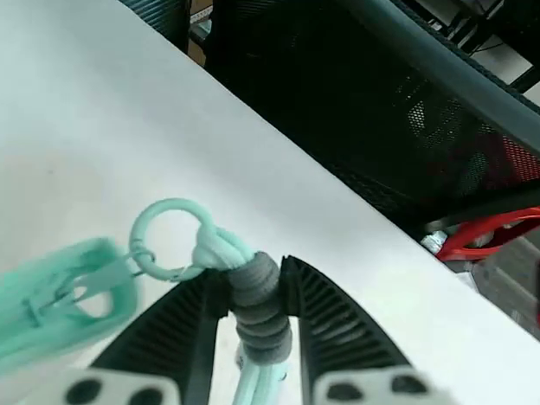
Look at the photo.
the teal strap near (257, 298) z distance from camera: 0.12 m.
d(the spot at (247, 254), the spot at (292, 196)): 0.28 m.
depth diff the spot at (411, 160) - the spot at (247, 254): 0.32 m.
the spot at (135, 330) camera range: 0.10 m.
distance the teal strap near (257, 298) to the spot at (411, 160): 0.38 m.
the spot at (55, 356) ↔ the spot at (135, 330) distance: 0.22 m.
